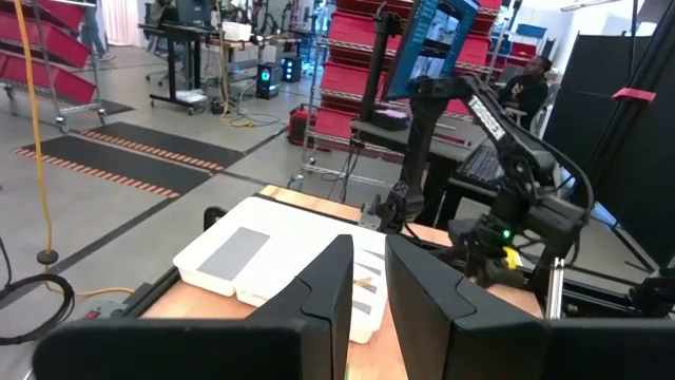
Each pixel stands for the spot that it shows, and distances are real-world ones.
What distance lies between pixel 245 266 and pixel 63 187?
2.42 m

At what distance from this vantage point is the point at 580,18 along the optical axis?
15.812ft

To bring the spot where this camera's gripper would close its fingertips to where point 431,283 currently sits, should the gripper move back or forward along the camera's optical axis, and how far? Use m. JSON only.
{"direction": "back", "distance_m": 0.037}

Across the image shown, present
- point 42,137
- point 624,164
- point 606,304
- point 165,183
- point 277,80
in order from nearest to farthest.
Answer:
1. point 624,164
2. point 606,304
3. point 165,183
4. point 42,137
5. point 277,80

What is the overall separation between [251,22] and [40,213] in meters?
4.17

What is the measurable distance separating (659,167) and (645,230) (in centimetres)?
12.4

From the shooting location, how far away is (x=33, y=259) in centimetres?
172.6

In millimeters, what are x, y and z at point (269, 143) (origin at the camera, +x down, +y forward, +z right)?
(-549, 3727, -771)

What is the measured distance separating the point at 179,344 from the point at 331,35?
2676 mm

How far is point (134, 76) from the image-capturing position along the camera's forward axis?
512.8 cm

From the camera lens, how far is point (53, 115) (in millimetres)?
3276

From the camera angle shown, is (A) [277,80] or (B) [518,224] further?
(A) [277,80]

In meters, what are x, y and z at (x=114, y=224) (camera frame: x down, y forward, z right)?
(0.188, 2.072, -1.380)

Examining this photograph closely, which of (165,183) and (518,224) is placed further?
(165,183)

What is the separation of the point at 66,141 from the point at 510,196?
358.7 centimetres

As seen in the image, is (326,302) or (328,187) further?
(328,187)

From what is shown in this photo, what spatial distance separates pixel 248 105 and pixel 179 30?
130.6 cm

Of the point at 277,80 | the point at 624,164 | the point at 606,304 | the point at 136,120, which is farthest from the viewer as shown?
the point at 277,80

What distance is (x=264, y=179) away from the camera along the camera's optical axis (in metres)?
2.95

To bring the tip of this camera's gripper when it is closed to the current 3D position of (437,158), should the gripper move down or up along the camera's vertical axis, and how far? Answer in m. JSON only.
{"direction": "up", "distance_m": 0.139}

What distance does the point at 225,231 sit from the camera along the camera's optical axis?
0.73 meters

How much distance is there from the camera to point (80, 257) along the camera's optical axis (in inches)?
70.49

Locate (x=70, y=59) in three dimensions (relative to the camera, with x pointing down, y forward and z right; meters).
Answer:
(-1.211, 3.061, -2.445)

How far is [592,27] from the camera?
4768 mm

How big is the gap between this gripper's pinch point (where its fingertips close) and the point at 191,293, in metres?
0.60

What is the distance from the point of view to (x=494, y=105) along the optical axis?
59.7 cm

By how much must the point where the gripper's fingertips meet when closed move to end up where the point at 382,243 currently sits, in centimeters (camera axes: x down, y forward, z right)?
(9.9, 70.7, 9.0)
